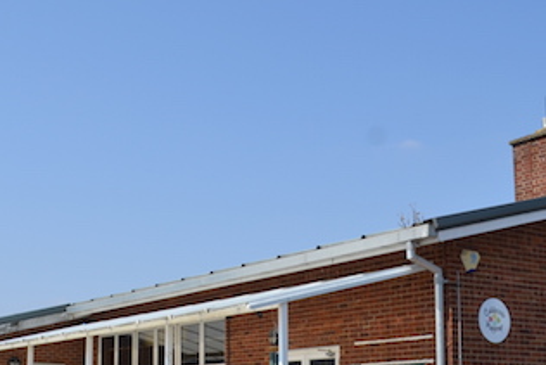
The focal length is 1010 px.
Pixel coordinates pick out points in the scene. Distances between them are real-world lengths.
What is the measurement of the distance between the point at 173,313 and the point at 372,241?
2.65 meters

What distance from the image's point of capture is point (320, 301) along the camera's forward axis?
14.4m

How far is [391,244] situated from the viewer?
12.2 metres

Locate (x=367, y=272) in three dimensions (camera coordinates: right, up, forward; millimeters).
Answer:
(1214, -1177, 13291)

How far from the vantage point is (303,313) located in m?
14.6

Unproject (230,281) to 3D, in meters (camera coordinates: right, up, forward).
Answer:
(-0.63, -1.47, 14.96)

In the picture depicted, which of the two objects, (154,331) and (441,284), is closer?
(441,284)

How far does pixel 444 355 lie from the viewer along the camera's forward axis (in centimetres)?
1214

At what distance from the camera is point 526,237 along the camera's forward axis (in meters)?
13.5

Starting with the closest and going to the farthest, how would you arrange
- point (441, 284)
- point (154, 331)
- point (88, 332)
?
point (441, 284) < point (88, 332) < point (154, 331)

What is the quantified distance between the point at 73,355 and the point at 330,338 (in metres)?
8.21

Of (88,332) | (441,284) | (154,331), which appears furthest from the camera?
(154,331)

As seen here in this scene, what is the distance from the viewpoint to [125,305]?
57.0 ft

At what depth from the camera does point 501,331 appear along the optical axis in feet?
42.1

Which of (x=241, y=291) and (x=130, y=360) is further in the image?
(x=130, y=360)

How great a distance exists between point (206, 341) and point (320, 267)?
12.4 feet

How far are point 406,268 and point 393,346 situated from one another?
4.30ft

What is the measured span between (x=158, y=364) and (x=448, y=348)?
7.01 meters

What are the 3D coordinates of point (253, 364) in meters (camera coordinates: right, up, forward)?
(-0.30, -2.76, 15.25)

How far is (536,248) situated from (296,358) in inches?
144

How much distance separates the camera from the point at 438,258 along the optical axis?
12.4 meters

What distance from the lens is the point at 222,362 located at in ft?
53.6
